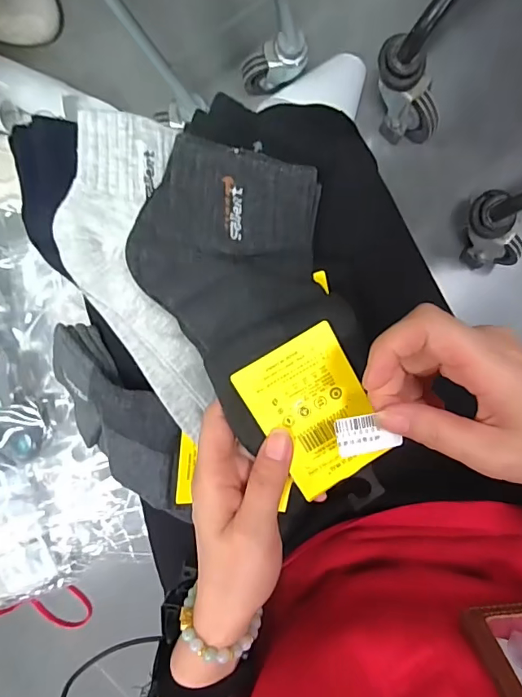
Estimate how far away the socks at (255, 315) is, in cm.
25.4
